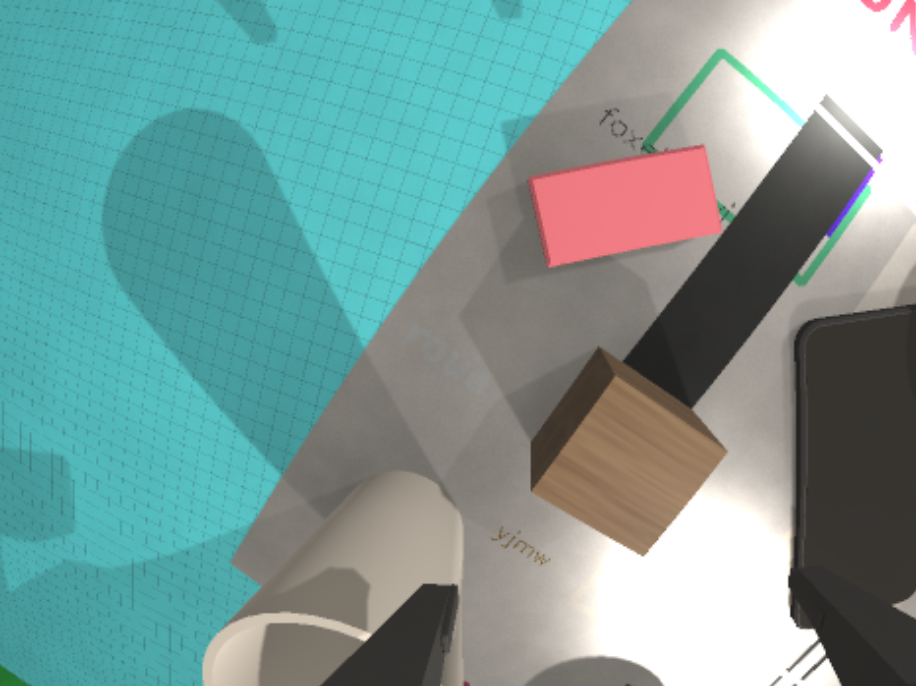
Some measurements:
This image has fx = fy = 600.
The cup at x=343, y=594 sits 2.8 inches from the gripper's fingertips.
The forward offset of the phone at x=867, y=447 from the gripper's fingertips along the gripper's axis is 4.3 inches.
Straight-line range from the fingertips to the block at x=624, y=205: 5.0 inches.
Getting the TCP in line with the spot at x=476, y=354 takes 1.6 inches left and 0.9 inches up.
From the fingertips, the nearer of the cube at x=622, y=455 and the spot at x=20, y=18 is the cube at x=622, y=455.
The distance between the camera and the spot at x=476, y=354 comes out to 8.8 inches.
